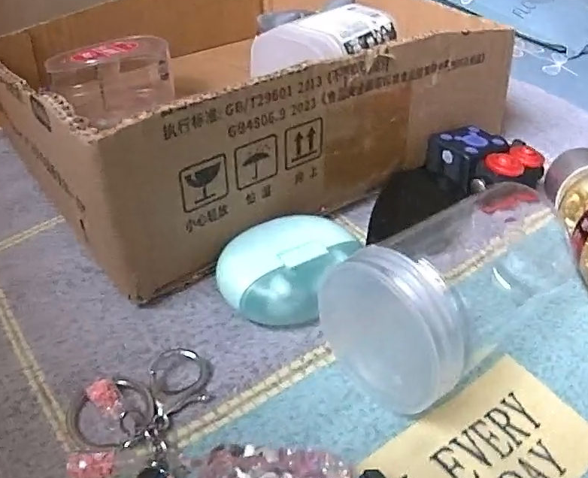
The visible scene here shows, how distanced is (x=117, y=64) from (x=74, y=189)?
0.382 feet

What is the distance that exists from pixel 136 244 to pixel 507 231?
133 millimetres

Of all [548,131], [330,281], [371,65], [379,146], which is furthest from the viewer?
[548,131]

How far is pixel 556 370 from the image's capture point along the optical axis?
0.633 feet

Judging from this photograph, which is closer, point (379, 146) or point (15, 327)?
point (15, 327)

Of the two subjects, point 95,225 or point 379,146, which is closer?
point 95,225

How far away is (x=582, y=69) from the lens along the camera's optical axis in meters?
0.842

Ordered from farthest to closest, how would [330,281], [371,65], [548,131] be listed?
1. [548,131]
2. [371,65]
3. [330,281]

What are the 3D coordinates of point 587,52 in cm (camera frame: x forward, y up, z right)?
(92.7, 38.1, 55.5)

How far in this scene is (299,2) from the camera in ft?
1.422

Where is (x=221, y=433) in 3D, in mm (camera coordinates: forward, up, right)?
(170, -62, -23)

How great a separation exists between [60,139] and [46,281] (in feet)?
0.225

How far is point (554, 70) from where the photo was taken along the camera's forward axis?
824 millimetres

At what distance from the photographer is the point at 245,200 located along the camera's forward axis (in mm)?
224

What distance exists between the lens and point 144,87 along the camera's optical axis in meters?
0.307

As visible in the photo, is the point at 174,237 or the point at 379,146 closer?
the point at 174,237

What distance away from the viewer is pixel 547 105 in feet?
1.324

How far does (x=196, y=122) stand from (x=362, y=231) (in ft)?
0.333

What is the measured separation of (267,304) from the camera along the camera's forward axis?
0.653 feet

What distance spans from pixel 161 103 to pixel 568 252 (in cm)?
23.3

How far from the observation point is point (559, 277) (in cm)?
19.3

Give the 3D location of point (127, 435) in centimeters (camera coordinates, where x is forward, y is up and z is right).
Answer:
(16.8, -6.3, -5.4)

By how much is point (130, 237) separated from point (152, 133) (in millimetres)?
39
